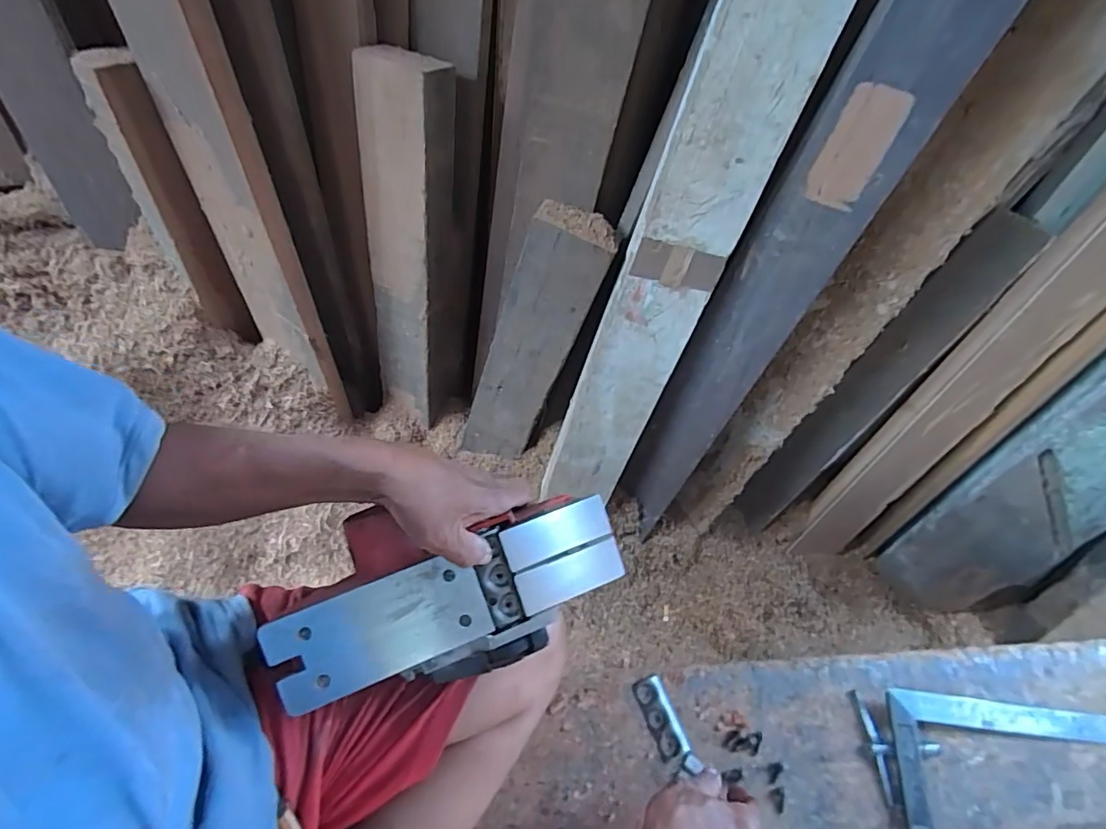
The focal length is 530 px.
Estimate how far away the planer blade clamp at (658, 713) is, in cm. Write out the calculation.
Edge pixels: (645, 677), (682, 764)
Physical size ≈ 10.4 cm
Size in the image = sqrt((682 - 645)^2 + (764 - 677)^2) = 95 px
Depth = focal length * physical size / size in the image = 530 * 10.4 / 95 = 58.0 cm
